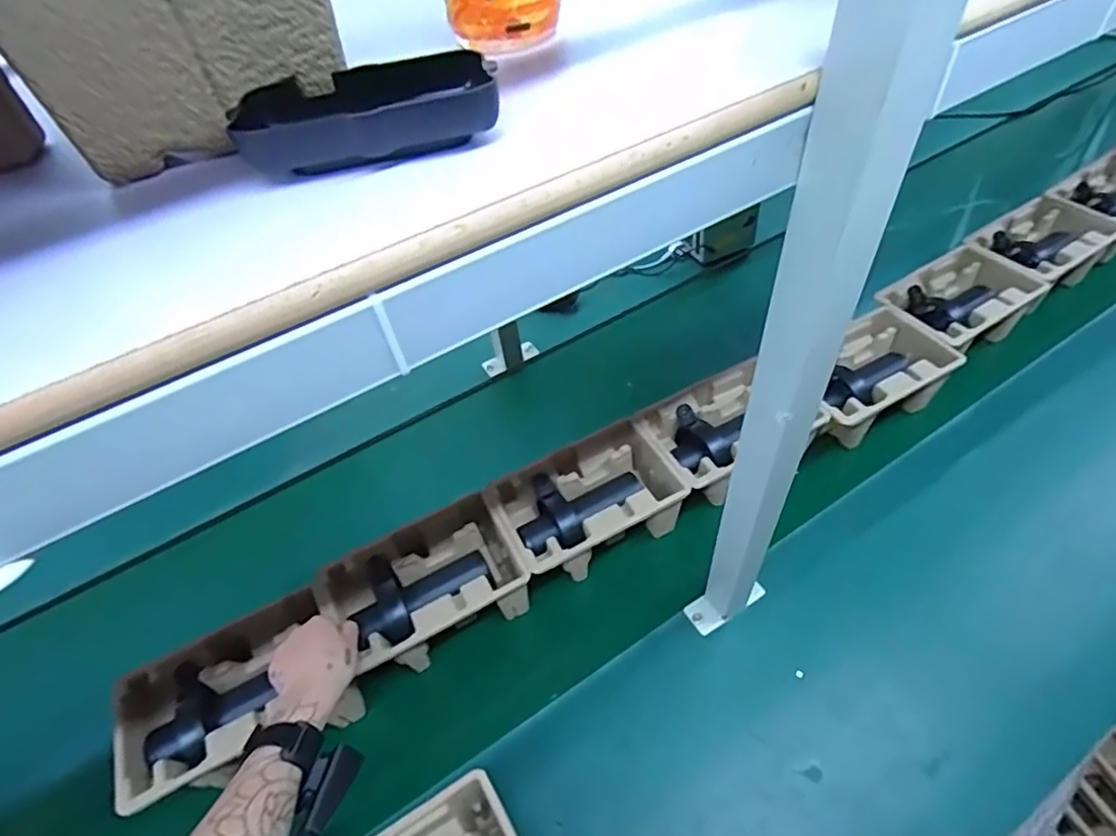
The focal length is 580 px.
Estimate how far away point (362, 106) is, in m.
0.242
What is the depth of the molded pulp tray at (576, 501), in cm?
76.5
